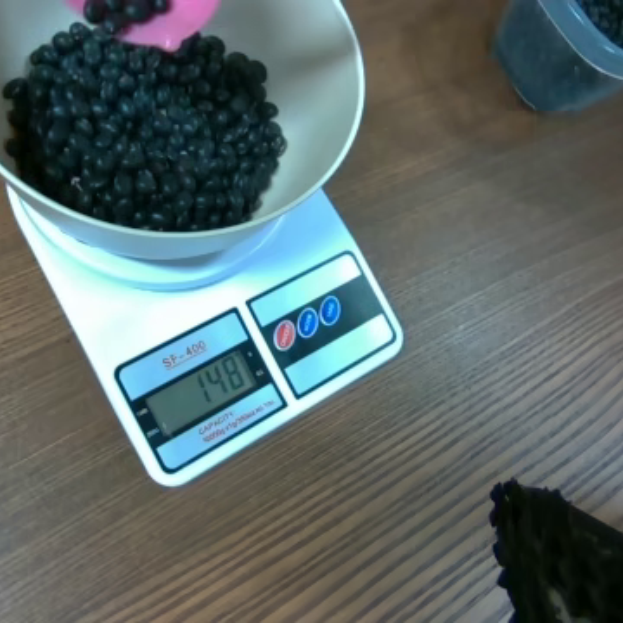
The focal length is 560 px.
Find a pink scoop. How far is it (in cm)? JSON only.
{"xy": [166, 26], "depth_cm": 20.6}
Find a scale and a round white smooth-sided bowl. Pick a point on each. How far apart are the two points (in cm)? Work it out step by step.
Scale: pixel (227, 336), depth ~ 27.5 cm
Round white smooth-sided bowl: pixel (296, 35), depth ~ 27.0 cm
Gap in the image plane ~ 14.9 cm
Depth gap = 27.5 - 27.0 = 0.5 cm
Total distance = sqrt(gap in the image plane**2 + depth gap**2) = sqrt(14.9**2 + 0.5**2) = 14.9 cm
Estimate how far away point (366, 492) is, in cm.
28.9
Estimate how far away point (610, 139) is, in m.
0.40
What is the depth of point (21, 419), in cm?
26.4
